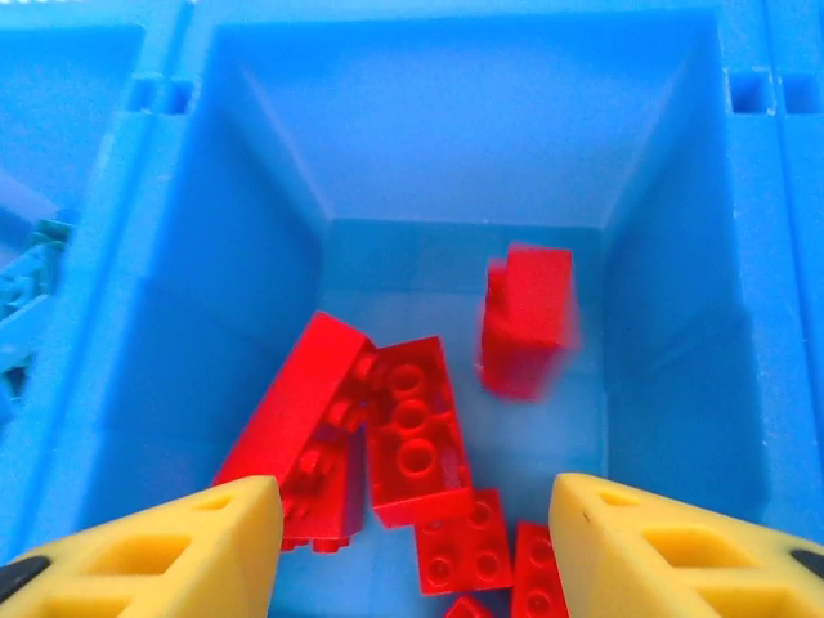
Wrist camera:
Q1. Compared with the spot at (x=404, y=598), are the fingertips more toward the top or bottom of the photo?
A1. The fingertips are closer to the top edge than the spot at (x=404, y=598).

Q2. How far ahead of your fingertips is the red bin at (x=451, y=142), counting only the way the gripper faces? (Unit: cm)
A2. Estimated 11.6cm.

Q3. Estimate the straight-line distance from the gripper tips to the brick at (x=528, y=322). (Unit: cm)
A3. 7.8cm.

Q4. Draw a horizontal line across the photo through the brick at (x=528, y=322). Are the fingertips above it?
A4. No.

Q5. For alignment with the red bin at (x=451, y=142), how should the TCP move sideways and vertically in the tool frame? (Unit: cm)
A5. Needs 1.4cm to the right and 4.7cm up to point at the red bin at (x=451, y=142).

